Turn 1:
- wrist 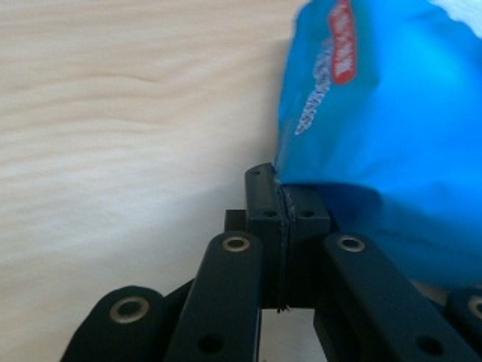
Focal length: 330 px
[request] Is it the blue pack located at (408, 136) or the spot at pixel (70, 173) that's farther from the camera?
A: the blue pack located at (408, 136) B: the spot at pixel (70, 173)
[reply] B
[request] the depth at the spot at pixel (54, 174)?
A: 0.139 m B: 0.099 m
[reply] A
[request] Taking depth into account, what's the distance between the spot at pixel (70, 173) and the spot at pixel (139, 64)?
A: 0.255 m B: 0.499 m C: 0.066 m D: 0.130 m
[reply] C
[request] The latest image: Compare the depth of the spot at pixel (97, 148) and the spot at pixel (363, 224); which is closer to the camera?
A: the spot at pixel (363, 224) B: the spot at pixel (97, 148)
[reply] A
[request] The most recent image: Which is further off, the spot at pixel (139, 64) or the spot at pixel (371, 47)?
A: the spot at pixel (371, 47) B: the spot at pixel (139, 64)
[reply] B
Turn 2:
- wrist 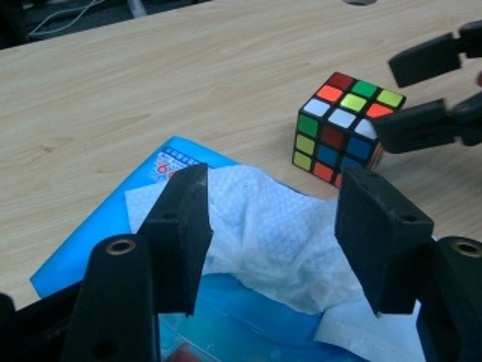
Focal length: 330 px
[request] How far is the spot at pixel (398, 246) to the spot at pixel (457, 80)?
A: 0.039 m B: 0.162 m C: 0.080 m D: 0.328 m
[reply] D
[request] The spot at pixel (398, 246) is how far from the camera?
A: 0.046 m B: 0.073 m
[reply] B
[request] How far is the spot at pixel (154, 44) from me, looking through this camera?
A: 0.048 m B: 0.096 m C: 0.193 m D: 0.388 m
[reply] D
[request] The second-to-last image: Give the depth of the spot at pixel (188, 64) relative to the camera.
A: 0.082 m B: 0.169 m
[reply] B
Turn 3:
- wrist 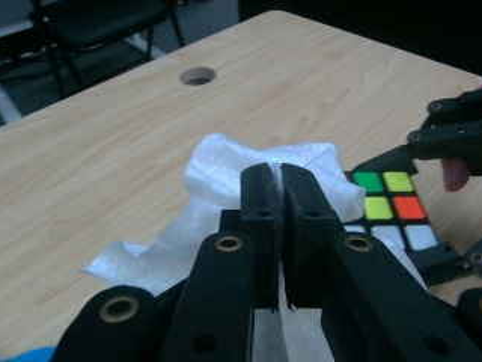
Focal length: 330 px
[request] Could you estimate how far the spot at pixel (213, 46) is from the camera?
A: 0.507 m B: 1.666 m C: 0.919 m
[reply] A
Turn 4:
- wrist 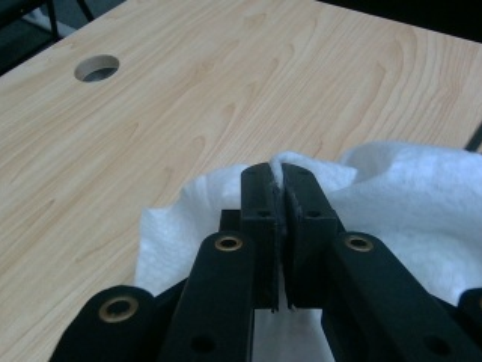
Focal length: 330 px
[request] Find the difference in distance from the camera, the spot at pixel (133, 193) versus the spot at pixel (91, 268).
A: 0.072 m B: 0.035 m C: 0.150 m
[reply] B
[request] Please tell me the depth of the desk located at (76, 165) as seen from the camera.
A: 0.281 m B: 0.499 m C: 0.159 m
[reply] A
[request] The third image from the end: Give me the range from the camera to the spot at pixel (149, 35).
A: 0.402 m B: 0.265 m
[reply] A
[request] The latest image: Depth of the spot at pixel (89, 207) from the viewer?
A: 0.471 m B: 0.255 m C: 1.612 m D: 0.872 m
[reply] B
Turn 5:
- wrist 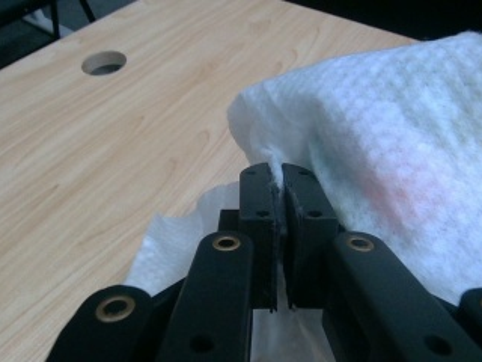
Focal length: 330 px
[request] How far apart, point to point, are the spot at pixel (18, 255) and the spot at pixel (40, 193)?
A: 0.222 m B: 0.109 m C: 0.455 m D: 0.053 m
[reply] D
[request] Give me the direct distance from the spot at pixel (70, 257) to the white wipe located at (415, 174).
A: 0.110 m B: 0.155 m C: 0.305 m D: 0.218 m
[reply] D
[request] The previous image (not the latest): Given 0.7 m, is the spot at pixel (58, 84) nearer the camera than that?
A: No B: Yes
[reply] B
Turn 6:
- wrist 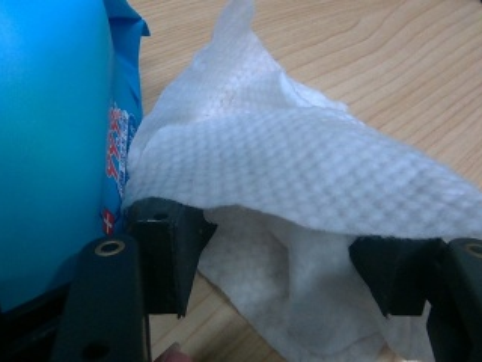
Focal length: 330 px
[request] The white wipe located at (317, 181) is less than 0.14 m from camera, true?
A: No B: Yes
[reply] B
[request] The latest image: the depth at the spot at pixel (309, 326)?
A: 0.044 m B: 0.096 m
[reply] B
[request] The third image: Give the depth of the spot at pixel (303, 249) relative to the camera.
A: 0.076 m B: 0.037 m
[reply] A
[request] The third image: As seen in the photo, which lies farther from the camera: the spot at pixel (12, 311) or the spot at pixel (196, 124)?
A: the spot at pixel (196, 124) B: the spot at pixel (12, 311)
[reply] A
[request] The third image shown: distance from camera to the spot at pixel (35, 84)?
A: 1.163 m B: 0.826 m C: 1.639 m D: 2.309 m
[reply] C
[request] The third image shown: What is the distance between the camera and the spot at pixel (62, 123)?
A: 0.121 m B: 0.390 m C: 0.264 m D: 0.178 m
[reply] B
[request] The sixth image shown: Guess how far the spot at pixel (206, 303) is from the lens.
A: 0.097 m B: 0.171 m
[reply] A
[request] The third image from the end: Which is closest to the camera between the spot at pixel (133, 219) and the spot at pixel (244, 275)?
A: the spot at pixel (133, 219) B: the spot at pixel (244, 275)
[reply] B
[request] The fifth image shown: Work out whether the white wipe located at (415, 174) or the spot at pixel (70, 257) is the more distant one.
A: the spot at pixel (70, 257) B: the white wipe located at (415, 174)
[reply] A
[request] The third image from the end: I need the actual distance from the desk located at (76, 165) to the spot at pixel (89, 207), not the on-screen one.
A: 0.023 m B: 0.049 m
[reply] B
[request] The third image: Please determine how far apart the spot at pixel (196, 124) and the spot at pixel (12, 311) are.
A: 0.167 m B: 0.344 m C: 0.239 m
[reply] C
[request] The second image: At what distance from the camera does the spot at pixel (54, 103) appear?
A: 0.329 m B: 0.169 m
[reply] A
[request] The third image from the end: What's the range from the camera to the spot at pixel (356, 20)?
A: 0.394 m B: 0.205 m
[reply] A
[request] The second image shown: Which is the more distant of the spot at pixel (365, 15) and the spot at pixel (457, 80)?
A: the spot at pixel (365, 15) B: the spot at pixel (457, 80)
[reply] A
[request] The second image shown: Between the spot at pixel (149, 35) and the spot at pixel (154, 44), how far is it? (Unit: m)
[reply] 0.024 m.
